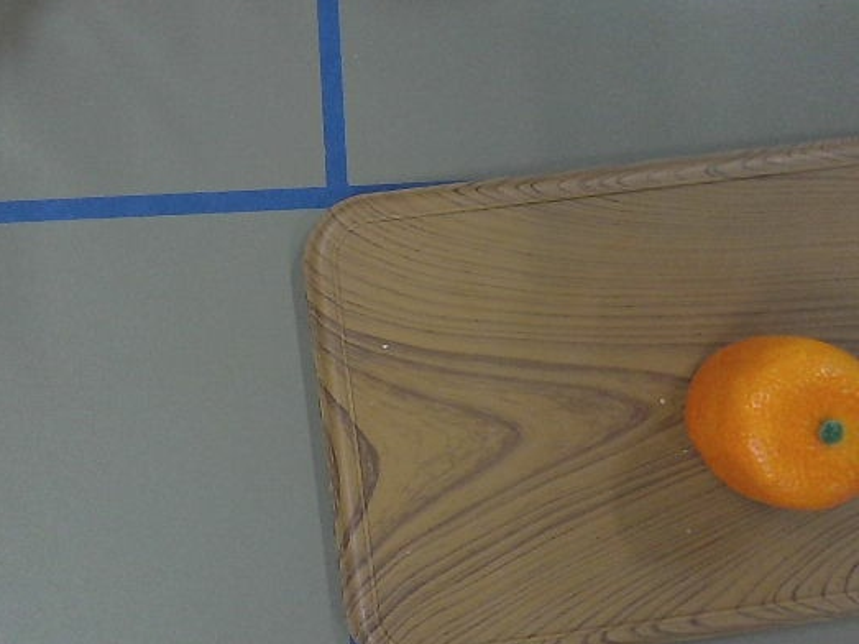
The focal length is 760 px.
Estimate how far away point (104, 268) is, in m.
0.352
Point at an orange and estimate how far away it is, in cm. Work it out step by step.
Pixel: (777, 419)
Opposite edges: (771, 335), (771, 506)
Apparent span = 506 − 335 = 171 px
Actual span ≈ 6.9 cm
Distance = focal length × actual span ÷ apparent span = 760 × 6.9 ÷ 171 = 30.7 cm
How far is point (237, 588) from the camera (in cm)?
34.6
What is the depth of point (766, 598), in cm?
34.3
